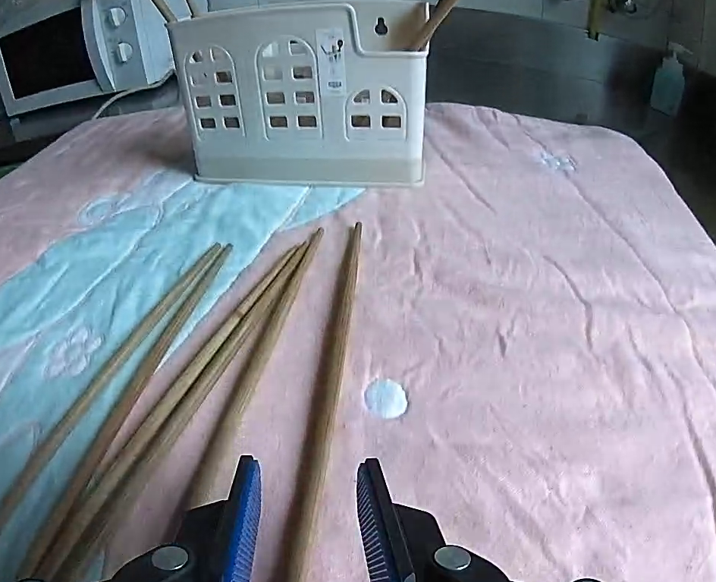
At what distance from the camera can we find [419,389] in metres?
0.207

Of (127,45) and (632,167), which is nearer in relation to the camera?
(632,167)

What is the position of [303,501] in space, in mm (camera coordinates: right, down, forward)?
(-20, 79, 163)

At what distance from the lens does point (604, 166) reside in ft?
1.406

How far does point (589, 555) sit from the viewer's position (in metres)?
0.141

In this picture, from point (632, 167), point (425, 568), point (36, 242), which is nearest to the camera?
point (425, 568)

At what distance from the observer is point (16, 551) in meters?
0.133

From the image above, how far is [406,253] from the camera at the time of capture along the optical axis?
0.290 meters

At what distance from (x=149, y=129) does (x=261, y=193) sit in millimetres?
285

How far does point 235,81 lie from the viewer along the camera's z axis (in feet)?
1.064

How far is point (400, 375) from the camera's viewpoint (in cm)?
21.3

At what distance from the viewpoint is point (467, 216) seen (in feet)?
1.076

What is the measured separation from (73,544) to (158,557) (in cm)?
11.6

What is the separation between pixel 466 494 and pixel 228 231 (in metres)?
0.232

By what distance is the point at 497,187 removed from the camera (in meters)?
0.368

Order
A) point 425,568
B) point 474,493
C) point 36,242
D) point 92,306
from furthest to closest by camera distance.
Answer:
point 36,242 > point 92,306 > point 474,493 > point 425,568

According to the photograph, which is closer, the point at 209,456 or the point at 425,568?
the point at 425,568

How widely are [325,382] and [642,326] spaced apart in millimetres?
187

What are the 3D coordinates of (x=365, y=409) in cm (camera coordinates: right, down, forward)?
(0.4, 5.1, 19.9)

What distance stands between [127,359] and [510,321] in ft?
0.670

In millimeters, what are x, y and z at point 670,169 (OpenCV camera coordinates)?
(425, -178, 516)

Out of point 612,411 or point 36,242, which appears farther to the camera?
point 36,242

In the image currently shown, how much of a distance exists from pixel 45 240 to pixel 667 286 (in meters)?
0.473
